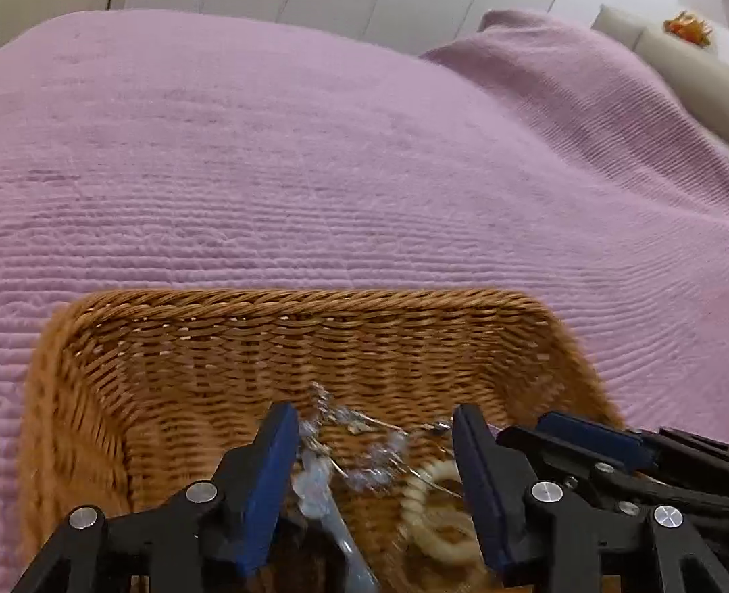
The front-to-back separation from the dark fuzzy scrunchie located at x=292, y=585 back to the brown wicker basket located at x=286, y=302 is 6 cm.
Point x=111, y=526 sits 7 cm from the camera.
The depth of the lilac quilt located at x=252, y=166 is 38 cm.
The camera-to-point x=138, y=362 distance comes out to 17 cm.
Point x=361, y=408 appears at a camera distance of 22 cm.
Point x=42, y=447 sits 10 cm from the camera.
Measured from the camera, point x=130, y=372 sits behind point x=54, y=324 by 3 cm.
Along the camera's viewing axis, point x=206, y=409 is 19 cm out.
